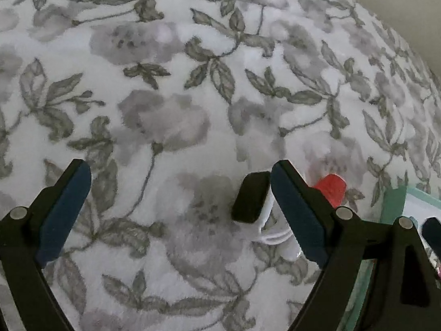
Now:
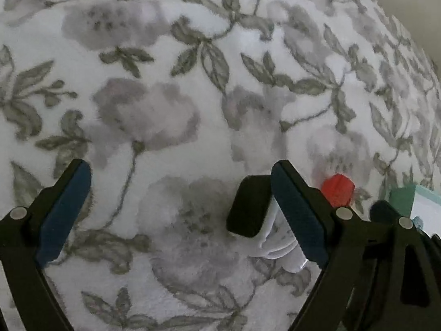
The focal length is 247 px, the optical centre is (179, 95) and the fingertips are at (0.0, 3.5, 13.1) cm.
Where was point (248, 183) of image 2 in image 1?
[250, 179]
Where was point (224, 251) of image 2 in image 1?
[229, 238]
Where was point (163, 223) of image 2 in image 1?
[177, 212]
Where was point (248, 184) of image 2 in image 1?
[250, 180]
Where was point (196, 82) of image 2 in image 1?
[206, 94]
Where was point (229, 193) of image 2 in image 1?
[234, 187]
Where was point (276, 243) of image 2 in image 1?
[274, 232]
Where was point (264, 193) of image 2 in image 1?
[263, 186]
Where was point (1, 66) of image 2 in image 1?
[34, 77]
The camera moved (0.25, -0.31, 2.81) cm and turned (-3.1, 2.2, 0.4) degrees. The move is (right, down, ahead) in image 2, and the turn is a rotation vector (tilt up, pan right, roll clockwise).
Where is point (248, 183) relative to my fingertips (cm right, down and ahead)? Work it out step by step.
In image 1: (250, 179)
Lens distortion: small
Without the rotation = (250, 179) rotated by (3.1, -2.2, -0.4) degrees = (239, 163)
Shift in y = 163 - 183 = -20 px
Pixels from centre = 163 - 95 = 68 px
Depth = (focal length · move down - pixels from centre · move ahead) / shift = (247 · (-0.31) - 68 · 2.81) / (-20) = (-76.57 - 191.08) / (-20) = -267.65 / (-20) = 13.4 cm
Right of the camera ≈ 4.1 cm
Down from the camera ≈ 5.1 cm
From the fingertips = (right, down, depth) - fingertips = (4.1, 5.1, 13.4) - (0.0, 3.5, 13.1) = (4.1, 1.6, 0.3) cm
Between the fingers? maybe
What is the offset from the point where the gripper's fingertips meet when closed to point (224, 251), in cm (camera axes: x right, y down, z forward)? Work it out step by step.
In image 1: (229, 238)
Lens distortion: too large to triangulate
Depth ≈ 12.5 cm
Right of the camera ≈ 2.7 cm
Down from the camera ≈ 9.3 cm
From the fingertips = (right, down, depth) - fingertips = (2.7, 9.3, 12.5) - (0.0, 3.5, 13.1) = (2.7, 5.8, -0.6) cm
Between the fingers? no
